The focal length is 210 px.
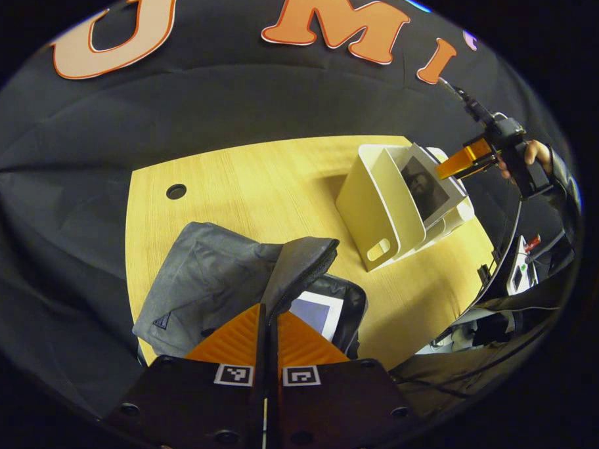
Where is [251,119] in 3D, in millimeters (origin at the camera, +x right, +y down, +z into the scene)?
(-127, -346, 527)

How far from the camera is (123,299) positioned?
0.435 metres

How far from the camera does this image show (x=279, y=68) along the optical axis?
0.377 metres

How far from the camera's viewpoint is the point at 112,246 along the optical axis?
0.506 metres

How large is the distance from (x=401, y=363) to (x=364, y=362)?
46.9 centimetres

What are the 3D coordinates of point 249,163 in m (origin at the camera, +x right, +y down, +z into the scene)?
(-0.146, -0.215, 0.603)

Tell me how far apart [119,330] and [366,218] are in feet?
2.510

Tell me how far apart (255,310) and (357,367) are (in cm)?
8.2

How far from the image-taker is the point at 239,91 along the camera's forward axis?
412 mm

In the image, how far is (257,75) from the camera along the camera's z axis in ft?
1.248

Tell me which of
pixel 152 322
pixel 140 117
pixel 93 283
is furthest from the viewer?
pixel 93 283

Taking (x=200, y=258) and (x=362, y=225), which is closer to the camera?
(x=200, y=258)

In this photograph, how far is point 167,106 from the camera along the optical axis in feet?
1.190

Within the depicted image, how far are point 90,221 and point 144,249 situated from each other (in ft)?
1.480

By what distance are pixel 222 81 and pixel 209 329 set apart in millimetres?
601

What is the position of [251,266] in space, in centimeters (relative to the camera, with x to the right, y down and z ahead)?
(-9.2, 9.3, 39.3)

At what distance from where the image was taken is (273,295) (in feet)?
0.458

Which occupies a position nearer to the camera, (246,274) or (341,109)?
(246,274)

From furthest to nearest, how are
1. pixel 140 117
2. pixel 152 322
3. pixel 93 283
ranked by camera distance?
pixel 93 283
pixel 140 117
pixel 152 322

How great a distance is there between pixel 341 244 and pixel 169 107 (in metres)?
0.578

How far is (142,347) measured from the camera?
266 mm

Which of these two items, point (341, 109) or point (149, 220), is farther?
point (341, 109)

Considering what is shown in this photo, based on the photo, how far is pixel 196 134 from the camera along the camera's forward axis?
0.492 meters
